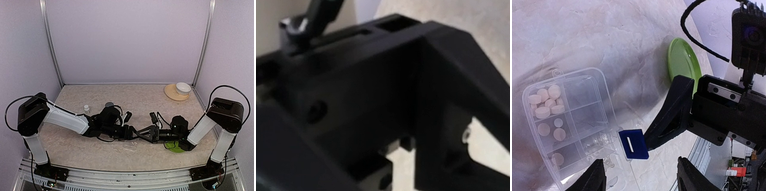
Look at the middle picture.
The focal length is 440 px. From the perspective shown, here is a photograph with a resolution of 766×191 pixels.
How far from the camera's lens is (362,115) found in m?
0.151

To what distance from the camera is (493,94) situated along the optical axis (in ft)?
0.450

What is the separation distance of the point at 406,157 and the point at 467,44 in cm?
24.6

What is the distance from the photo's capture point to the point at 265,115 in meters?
0.108

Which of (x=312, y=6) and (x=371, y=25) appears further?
(x=371, y=25)

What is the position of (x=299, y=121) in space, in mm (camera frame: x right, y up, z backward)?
(-24, -8, -127)

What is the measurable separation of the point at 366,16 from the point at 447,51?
1.948 ft

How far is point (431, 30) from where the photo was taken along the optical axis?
6.06 inches

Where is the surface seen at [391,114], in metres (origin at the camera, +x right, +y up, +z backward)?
(0.003, -0.007, -0.163)

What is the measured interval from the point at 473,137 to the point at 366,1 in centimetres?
47.2

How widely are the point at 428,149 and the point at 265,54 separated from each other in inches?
2.79

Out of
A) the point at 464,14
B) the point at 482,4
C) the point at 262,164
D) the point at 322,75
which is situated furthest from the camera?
the point at 464,14

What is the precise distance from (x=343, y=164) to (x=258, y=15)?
0.061m

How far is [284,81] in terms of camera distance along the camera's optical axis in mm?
127

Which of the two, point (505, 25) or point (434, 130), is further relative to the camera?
point (505, 25)

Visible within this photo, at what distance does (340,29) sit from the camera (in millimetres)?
157

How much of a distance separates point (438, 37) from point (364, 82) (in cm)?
3.2

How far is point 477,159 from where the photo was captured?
275 mm

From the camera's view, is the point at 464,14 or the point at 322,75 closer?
the point at 322,75

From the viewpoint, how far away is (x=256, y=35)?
0.439 feet

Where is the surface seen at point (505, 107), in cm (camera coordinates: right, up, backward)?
(3.9, -0.4, -13.5)

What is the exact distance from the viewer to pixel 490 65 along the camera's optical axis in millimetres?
148

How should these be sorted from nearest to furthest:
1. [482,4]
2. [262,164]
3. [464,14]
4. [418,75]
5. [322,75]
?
[262,164]
[322,75]
[418,75]
[482,4]
[464,14]
